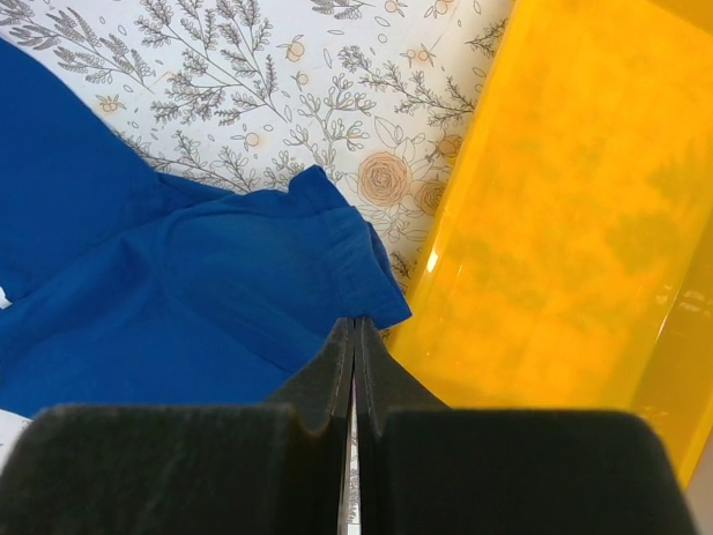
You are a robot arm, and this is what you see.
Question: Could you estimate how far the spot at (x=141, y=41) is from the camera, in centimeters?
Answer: About 30.0 centimeters

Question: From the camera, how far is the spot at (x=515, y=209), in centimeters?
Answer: About 34.7 centimeters

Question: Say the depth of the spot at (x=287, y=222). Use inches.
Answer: About 11.0 inches

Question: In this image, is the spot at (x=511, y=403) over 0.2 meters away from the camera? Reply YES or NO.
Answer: YES

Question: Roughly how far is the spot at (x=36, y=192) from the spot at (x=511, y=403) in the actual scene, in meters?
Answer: About 0.374 meters

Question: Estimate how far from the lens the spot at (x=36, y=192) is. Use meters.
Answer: About 0.290 meters

